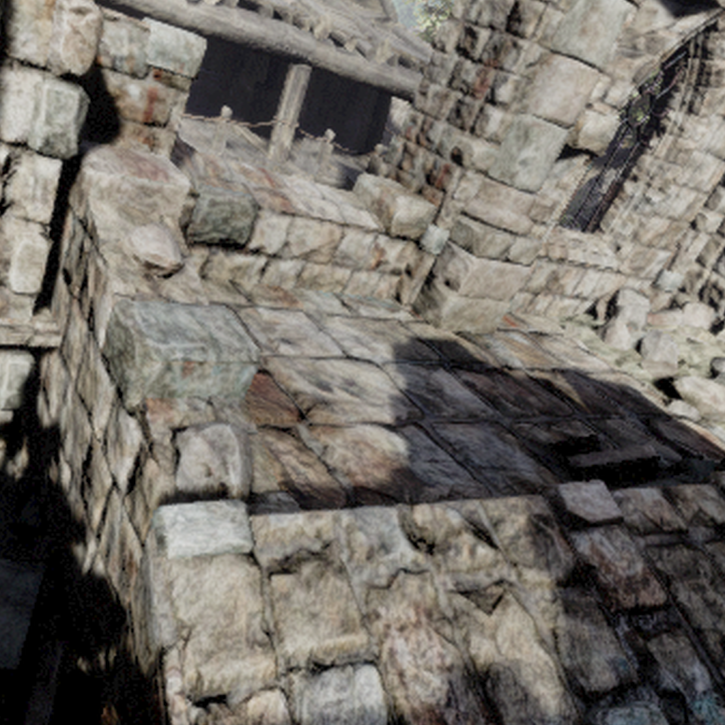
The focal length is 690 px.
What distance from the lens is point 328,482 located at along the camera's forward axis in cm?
458

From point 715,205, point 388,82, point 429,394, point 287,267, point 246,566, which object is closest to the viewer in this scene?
point 246,566

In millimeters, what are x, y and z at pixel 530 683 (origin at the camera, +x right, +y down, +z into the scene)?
(548, 1094, 2432)

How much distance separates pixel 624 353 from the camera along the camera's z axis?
397 inches

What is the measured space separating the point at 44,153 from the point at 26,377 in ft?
5.62

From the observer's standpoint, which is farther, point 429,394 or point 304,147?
point 304,147

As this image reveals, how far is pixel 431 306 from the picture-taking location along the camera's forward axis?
27.1 ft

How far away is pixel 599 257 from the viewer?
10741 millimetres

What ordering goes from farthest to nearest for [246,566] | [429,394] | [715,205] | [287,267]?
[715,205]
[287,267]
[429,394]
[246,566]

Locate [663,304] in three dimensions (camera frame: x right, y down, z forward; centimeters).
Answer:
(470, -91, 1207)

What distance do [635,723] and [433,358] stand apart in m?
5.08

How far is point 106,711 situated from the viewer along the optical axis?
2.97 m

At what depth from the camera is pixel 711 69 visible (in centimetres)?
974

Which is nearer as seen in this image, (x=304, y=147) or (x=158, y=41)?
(x=158, y=41)

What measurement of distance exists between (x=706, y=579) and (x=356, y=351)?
403 centimetres

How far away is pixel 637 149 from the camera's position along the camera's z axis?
1079 centimetres

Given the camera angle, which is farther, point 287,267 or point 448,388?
point 287,267

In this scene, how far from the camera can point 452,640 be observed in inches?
95.8

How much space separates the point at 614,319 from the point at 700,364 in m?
1.22

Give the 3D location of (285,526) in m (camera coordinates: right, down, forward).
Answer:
(-0.30, 0.60, 2.49)

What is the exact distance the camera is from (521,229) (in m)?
8.09

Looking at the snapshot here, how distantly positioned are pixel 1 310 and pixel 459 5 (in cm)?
606

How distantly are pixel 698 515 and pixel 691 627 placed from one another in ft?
2.06
